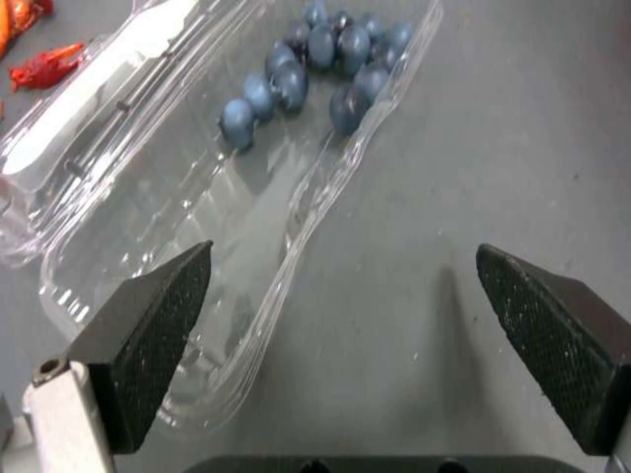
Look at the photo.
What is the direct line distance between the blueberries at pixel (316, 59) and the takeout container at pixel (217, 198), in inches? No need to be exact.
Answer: 3 inches
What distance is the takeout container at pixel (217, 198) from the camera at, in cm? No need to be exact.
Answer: 17 centimeters
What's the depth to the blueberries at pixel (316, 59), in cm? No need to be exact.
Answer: 19 centimeters
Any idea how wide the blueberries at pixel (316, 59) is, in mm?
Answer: 16 millimeters
